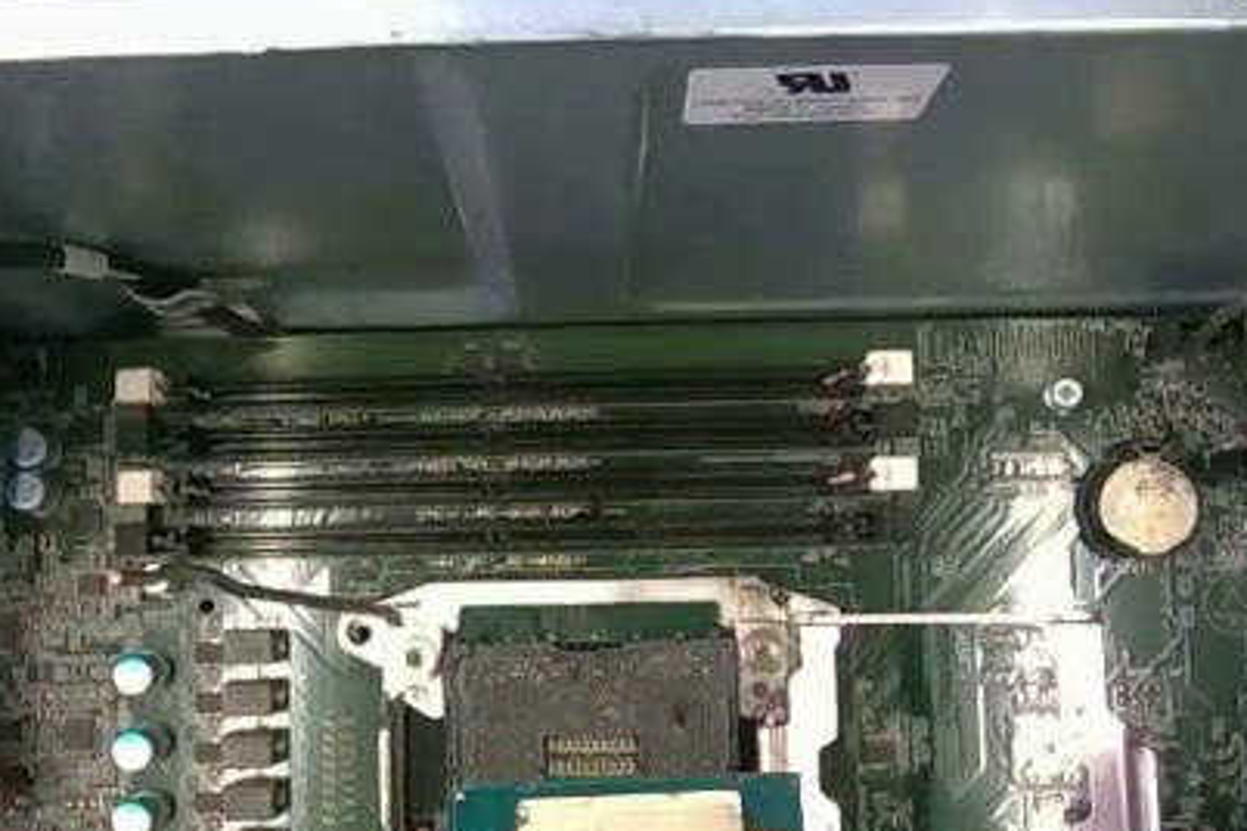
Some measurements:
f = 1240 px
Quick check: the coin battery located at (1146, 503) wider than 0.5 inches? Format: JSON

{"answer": true}

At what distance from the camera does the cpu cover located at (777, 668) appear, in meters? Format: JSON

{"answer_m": 0.243}

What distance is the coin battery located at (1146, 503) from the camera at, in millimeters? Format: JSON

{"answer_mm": 246}

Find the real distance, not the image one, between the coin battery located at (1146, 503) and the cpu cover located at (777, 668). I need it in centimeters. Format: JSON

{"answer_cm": 8.2}

